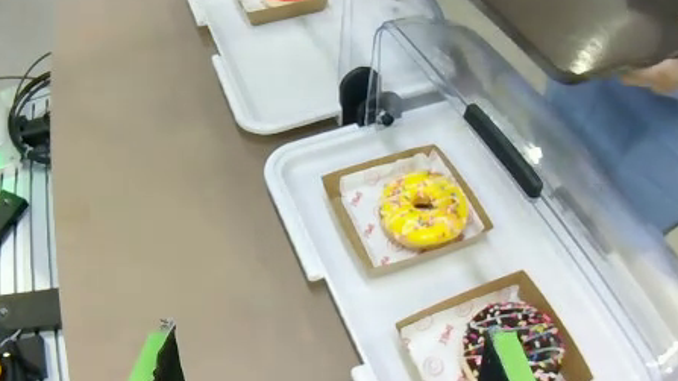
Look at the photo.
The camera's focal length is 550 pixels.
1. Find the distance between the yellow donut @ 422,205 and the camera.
56.0 centimetres.
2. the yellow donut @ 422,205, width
9.2 centimetres.
